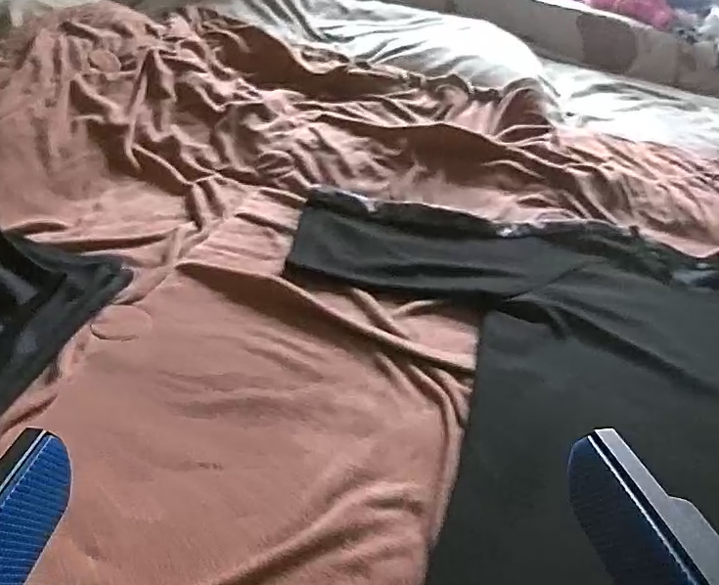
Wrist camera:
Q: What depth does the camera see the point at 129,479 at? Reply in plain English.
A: The point at 129,479 lies at roughly 33.9 centimetres from the camera.
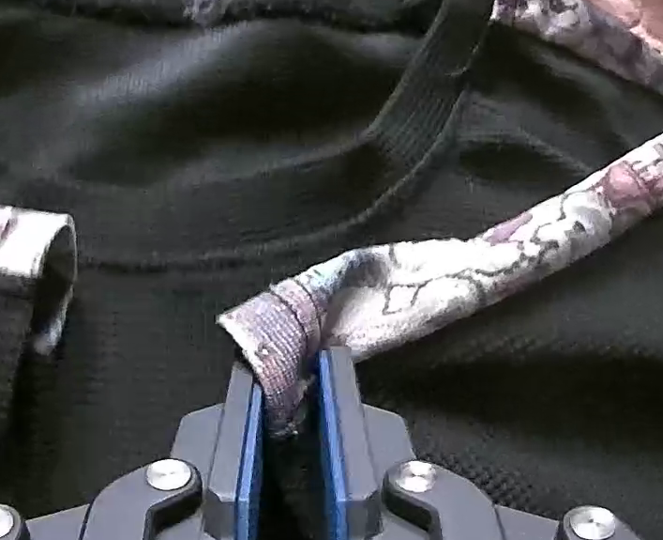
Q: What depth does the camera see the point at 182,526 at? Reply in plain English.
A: The point at 182,526 lies at roughly 7.5 centimetres from the camera.
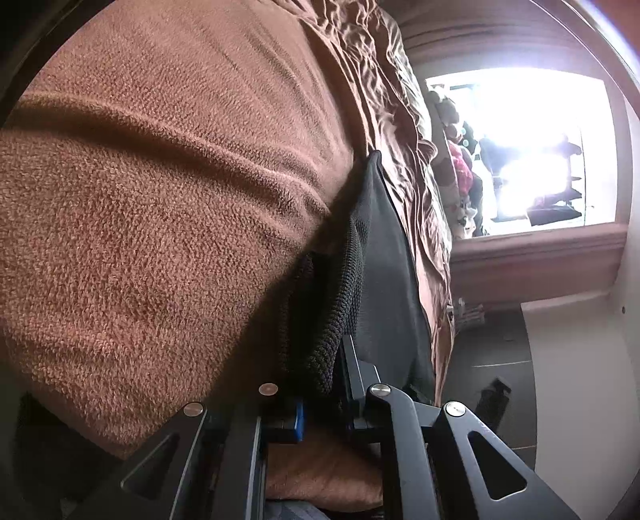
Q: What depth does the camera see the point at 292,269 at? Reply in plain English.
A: The point at 292,269 lies at roughly 14.8 centimetres from the camera.
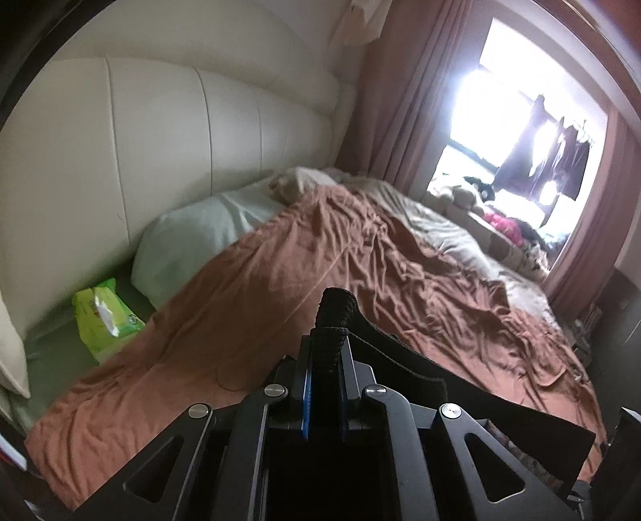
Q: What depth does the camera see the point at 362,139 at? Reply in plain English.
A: The point at 362,139 lies at roughly 120.3 centimetres from the camera.
